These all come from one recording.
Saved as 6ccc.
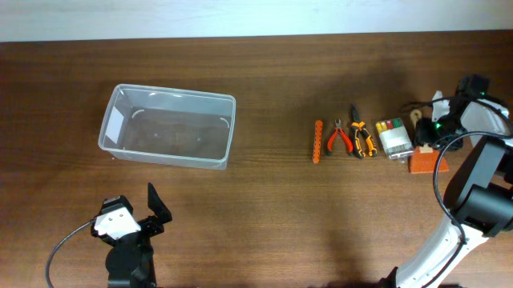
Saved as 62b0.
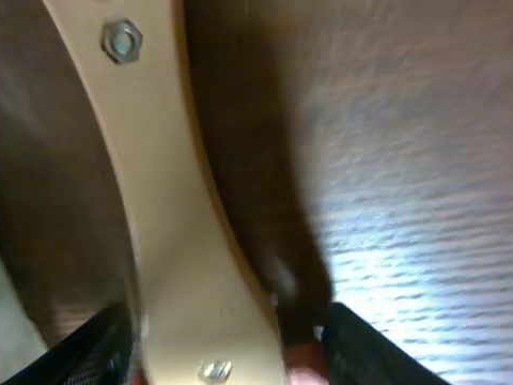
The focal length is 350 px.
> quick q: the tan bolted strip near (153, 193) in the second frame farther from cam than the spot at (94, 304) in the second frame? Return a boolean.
false
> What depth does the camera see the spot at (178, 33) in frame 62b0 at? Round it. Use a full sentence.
The z-distance from the camera to the spot at (178, 33) in frame 62b0 is 0.07 metres.
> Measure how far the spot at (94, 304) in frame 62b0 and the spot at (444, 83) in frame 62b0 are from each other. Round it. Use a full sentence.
The estimated distance from the spot at (444, 83) in frame 62b0 to the spot at (94, 304) in frame 62b0 is 0.11 metres.
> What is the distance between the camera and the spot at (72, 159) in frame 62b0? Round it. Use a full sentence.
The estimated depth of the spot at (72, 159) in frame 62b0 from the camera is 0.08 metres.
